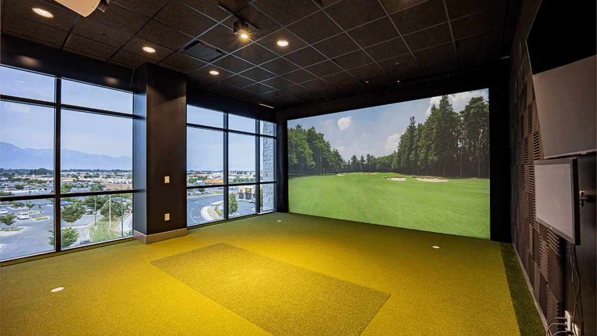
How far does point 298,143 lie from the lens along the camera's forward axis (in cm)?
778

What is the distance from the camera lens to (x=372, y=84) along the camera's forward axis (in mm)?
5582

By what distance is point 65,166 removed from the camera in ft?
13.4

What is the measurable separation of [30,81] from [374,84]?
601 cm

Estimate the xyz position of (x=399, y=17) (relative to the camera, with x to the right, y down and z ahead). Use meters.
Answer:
(1.24, -1.84, 3.07)

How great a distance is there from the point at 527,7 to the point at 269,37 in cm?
288

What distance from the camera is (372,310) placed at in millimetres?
2318

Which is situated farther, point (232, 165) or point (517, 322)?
point (232, 165)

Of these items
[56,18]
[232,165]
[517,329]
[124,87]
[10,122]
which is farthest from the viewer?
[232,165]

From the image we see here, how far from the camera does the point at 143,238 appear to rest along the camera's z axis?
4.50 m

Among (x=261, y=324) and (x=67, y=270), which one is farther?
(x=67, y=270)

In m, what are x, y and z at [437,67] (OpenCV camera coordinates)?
(2.54, -1.84, 4.60)

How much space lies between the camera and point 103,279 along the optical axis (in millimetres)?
3000

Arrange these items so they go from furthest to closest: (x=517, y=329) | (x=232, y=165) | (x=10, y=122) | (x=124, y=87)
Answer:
(x=232, y=165) > (x=124, y=87) > (x=10, y=122) > (x=517, y=329)

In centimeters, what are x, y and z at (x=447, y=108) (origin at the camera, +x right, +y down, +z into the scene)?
(310, -123, 522)

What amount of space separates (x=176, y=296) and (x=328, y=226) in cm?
383

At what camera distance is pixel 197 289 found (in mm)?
2736

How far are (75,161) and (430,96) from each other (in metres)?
6.67

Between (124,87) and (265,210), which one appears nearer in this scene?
(124,87)

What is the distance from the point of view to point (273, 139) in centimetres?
789

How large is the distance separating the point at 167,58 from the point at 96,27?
102cm

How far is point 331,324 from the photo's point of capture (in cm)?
211

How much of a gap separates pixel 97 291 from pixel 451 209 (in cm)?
582
